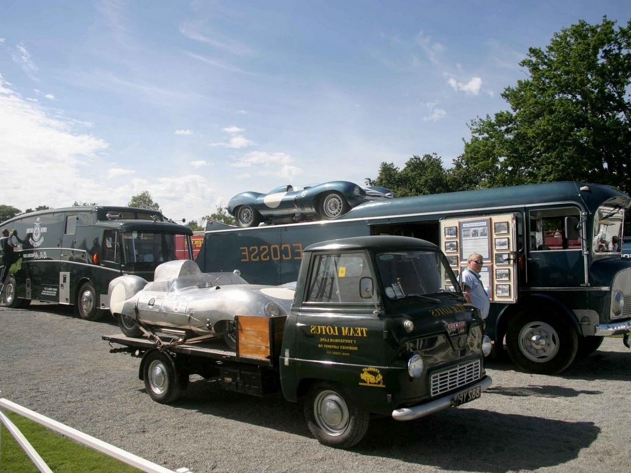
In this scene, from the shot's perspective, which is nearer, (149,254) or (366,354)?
(366,354)

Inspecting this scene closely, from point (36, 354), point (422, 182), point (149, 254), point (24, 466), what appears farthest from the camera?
point (422, 182)

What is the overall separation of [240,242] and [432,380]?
9326mm

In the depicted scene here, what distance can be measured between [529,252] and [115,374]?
7.28 m

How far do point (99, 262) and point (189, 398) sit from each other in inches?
370

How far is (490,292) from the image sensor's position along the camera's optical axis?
9.29 m

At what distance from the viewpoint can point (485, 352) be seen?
237 inches

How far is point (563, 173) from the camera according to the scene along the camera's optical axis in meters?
28.4

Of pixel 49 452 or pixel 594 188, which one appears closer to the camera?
pixel 49 452

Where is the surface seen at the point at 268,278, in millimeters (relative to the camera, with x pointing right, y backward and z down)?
(-1142, -13147, 1022)

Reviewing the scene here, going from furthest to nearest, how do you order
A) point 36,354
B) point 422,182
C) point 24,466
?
point 422,182 > point 36,354 > point 24,466

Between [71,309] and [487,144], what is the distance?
25.2 metres

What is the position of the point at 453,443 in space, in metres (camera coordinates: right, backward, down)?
(1.41, -5.57, 2.12)

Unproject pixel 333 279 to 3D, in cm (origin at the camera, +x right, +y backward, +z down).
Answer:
(18, -565, 45)

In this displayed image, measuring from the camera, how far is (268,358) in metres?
5.88

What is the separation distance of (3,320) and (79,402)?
10060 mm

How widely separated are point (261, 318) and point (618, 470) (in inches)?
145

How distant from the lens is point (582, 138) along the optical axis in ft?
94.8

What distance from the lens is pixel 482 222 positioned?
9528mm

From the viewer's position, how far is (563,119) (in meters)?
29.3

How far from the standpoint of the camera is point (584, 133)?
28.4 m

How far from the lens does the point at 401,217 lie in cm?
1068

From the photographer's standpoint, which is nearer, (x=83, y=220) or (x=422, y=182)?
(x=83, y=220)
